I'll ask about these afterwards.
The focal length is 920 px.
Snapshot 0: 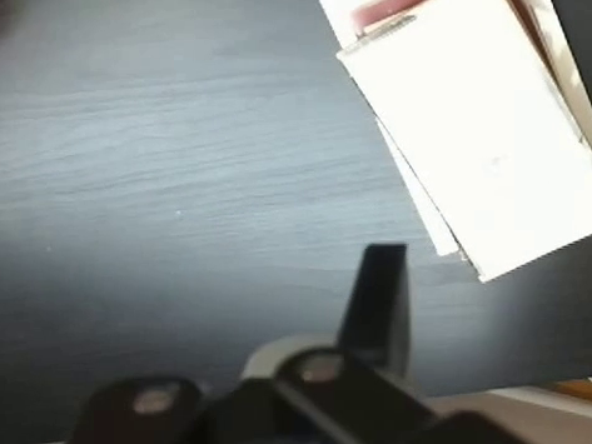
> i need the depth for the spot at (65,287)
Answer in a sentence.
The estimated depth of the spot at (65,287) from the camera is 27.7 inches.
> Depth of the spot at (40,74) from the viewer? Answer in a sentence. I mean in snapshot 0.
The depth of the spot at (40,74) is 25.2 inches.
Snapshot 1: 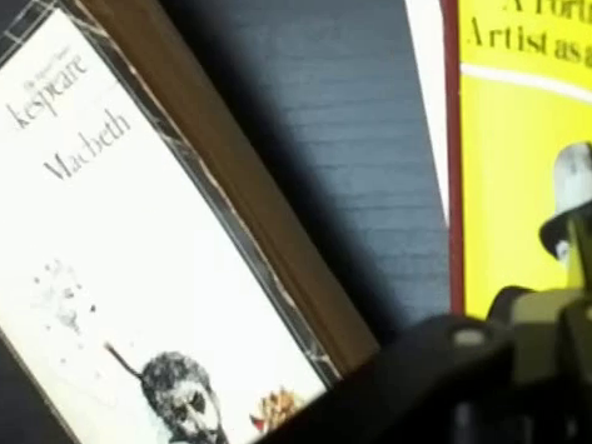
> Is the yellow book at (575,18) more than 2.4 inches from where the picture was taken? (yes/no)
Yes.
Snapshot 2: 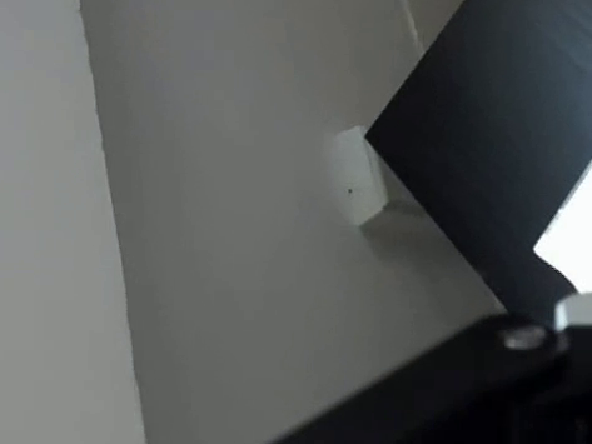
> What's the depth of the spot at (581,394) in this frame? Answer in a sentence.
The depth at the spot at (581,394) is 4.6 inches.
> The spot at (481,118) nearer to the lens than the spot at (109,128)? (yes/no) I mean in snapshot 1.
Yes.
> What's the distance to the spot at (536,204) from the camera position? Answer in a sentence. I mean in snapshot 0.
In camera coordinates, the spot at (536,204) has a depth of 22.2 inches.
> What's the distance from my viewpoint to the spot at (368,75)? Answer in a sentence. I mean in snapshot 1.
The camera sees the spot at (368,75) at a depth of 9.8 inches.
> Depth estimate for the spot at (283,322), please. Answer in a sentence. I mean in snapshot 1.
From the lens, the spot at (283,322) is about 10.4 inches away.
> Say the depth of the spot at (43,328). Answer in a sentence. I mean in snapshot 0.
From where the picture was taken, the spot at (43,328) is about 28.4 inches away.
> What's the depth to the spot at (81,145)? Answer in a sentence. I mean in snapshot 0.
The spot at (81,145) appears at a camera distance of 25.8 inches.
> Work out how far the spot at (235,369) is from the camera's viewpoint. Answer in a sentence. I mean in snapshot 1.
Judging by eye, the spot at (235,369) is 11.0 inches from the camera.
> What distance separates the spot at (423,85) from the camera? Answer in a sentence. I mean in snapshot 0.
The spot at (423,85) has a depth from the camera of 21.7 inches.
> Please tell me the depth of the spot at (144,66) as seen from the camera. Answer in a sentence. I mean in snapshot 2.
In camera coordinates, the spot at (144,66) has a depth of 24.0 inches.
